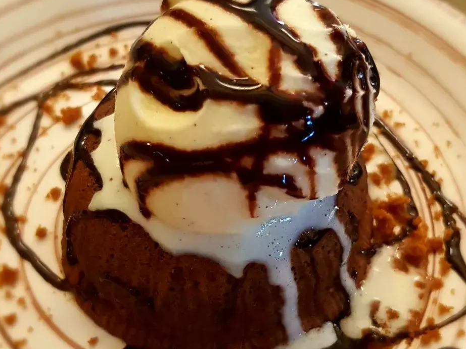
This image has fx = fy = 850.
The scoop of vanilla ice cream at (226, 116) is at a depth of 17.5 cm.
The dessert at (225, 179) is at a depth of 17.9 cm.
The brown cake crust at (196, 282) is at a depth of 20.3 cm.
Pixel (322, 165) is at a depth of 18.2 cm.
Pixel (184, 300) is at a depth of 20.6 cm.
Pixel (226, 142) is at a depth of 17.7 cm.
